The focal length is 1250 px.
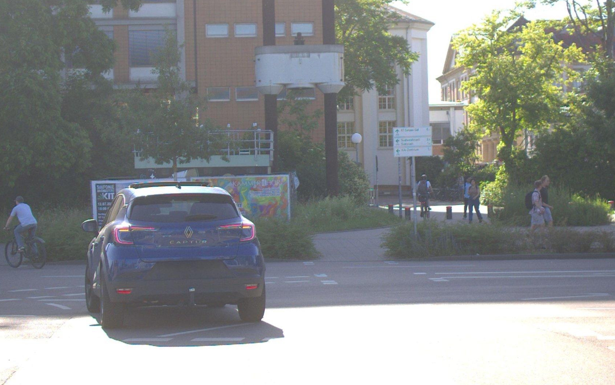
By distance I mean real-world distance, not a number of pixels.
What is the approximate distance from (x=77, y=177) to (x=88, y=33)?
671cm

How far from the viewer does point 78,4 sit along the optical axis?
4657 cm

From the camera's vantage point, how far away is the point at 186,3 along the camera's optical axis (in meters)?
71.4

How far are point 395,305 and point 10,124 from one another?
103 ft

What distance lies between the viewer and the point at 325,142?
60.2 m

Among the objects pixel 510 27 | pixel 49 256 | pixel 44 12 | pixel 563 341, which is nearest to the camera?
pixel 563 341

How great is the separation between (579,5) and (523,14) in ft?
13.7

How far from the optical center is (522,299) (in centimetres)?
1693

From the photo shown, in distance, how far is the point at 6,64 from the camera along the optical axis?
45569mm

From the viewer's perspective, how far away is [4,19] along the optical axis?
45714mm

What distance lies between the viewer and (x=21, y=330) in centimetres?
1374

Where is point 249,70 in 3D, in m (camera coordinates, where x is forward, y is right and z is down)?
(71.25, -3.30, -6.89)

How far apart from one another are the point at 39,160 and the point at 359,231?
1209 centimetres

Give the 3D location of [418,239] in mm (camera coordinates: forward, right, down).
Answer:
(32034, 2848, 1188)

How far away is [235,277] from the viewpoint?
13021mm

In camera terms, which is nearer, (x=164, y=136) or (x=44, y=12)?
(x=164, y=136)

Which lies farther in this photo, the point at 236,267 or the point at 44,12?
the point at 44,12

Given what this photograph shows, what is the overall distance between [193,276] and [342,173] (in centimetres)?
3736

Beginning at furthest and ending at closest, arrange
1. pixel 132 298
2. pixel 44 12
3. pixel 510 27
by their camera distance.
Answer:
pixel 510 27 → pixel 44 12 → pixel 132 298

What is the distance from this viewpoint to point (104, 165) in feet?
168

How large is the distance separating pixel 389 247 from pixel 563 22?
109ft

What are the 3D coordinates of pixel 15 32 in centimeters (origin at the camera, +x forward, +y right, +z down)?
(5458, -1280, -694)

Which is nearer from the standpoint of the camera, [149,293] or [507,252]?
[149,293]
